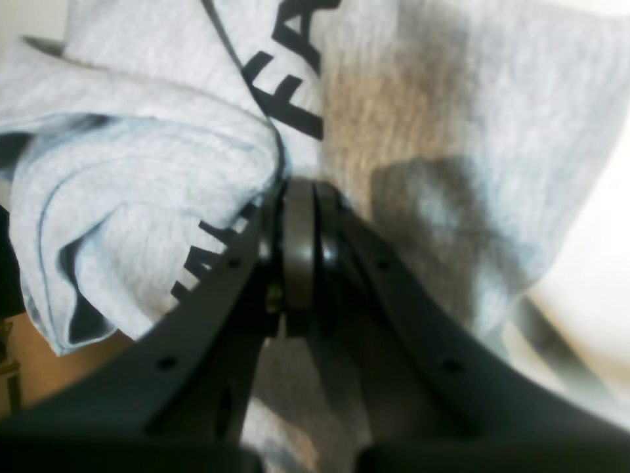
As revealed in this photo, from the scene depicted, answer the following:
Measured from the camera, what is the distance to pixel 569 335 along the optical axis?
0.111 metres

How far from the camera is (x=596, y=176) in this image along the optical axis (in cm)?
9.8

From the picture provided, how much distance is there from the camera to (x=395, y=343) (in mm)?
66

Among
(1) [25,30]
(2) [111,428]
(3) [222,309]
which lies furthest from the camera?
(1) [25,30]

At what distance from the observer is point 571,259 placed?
10.6cm

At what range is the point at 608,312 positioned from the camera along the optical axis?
0.344ft

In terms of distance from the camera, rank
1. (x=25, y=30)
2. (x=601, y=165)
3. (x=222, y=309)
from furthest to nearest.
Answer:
(x=25, y=30), (x=601, y=165), (x=222, y=309)

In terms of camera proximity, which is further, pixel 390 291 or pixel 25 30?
pixel 25 30

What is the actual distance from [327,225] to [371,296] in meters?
0.026

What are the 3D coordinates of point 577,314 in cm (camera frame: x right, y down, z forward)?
(7.9, 2.3, 10.9)

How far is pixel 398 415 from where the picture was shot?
6.9cm

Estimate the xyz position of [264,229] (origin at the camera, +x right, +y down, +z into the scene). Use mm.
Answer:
(-13, -2, 94)

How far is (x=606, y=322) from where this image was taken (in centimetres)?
10.6

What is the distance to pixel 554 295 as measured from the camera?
0.110m

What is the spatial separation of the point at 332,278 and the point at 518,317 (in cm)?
6.7

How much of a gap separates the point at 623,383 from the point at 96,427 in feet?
0.445

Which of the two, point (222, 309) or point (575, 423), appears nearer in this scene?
point (575, 423)

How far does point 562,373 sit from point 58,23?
0.311 meters

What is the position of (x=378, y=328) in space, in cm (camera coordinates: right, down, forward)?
(1.3, 1.9, 7.3)

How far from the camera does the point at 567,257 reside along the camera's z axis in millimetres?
106

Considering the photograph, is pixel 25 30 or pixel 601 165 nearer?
pixel 601 165
